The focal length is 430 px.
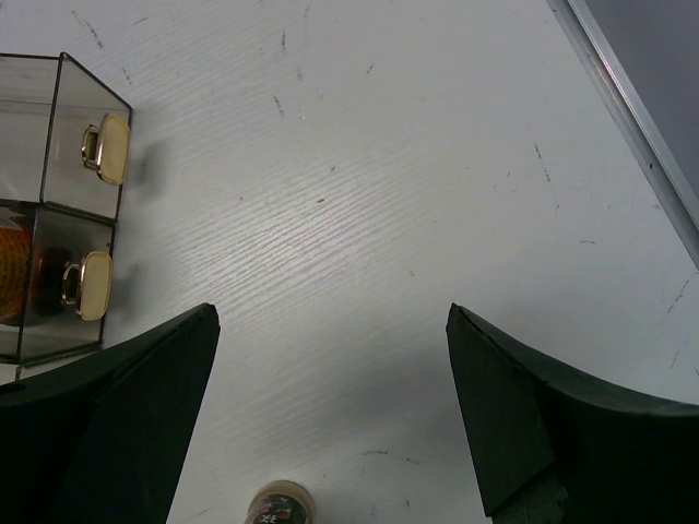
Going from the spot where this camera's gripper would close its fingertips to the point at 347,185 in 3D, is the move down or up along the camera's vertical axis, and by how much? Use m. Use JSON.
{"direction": "up", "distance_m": 0.070}

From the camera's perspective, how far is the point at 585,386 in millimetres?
81

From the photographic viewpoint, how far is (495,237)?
26.9 cm

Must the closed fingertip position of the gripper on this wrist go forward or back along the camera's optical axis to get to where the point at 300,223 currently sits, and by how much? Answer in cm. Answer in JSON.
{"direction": "forward", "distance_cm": 12.3}

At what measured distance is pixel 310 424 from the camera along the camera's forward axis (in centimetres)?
26.7

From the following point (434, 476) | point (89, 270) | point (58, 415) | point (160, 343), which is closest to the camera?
point (58, 415)

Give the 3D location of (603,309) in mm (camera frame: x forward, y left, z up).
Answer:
(265, -158, -26)

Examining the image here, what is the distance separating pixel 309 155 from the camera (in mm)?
275

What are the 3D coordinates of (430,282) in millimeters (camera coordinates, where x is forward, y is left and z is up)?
(269, -51, -9)

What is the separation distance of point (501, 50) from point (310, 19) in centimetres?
12.6

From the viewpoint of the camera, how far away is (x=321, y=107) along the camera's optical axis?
276mm

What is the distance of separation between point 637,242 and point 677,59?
4.99 inches

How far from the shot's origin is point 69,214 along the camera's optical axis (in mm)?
229

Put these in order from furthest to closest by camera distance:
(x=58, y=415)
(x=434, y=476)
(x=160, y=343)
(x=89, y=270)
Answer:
(x=434, y=476) > (x=89, y=270) > (x=160, y=343) > (x=58, y=415)

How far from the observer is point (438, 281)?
26.9cm

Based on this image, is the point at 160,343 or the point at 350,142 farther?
the point at 350,142

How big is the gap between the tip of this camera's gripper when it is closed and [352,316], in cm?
12.1

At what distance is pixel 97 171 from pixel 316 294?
0.463ft

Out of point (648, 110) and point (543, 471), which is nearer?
point (543, 471)

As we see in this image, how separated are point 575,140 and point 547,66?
0.168ft

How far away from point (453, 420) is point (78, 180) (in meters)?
0.259

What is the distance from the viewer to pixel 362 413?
0.873 ft

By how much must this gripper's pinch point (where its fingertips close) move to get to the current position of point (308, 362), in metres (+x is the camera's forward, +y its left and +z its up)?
(0.119, 0.020, -0.043)

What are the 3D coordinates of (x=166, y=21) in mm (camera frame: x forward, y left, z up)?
(281, 122, 165)

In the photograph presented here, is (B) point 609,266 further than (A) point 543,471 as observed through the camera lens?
Yes

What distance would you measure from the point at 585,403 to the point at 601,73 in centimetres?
28.4

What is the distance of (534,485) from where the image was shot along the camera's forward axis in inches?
3.23
